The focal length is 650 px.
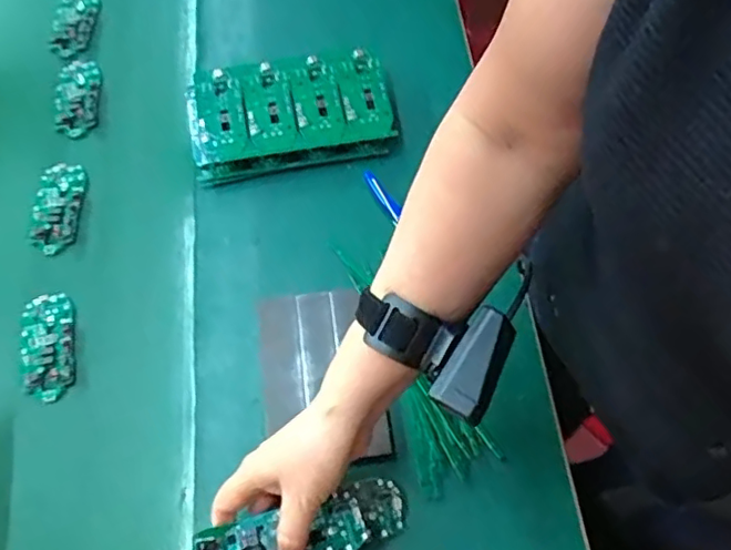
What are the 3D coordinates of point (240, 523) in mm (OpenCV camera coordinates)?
(-90, 180, 472)

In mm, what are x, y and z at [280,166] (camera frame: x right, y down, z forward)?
(-87, -110, 668)

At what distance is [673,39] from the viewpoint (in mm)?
207

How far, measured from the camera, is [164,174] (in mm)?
890

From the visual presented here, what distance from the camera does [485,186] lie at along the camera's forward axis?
39.1 centimetres

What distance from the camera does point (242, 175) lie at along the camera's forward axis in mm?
666

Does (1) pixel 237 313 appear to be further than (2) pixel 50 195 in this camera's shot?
No

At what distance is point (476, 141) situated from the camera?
386 mm

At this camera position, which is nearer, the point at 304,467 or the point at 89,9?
the point at 304,467

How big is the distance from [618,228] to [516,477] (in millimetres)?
308

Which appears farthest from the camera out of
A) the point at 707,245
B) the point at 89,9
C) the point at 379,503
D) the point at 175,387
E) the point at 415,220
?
the point at 89,9

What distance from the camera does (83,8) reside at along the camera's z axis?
2.701ft

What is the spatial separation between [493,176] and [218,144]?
13.64 inches

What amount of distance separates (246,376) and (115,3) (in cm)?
59.1

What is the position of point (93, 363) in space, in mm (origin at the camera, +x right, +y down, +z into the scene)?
(-250, 81, 603)

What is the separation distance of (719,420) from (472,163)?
0.190 metres

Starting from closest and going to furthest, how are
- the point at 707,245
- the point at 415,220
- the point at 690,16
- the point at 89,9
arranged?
the point at 690,16 → the point at 707,245 → the point at 415,220 → the point at 89,9

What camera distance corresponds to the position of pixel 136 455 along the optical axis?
1.834 feet

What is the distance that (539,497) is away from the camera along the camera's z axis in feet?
1.723

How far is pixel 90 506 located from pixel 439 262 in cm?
35.9

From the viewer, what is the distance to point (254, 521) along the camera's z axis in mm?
473

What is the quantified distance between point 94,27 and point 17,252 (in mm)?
303

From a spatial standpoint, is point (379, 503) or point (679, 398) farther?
point (379, 503)
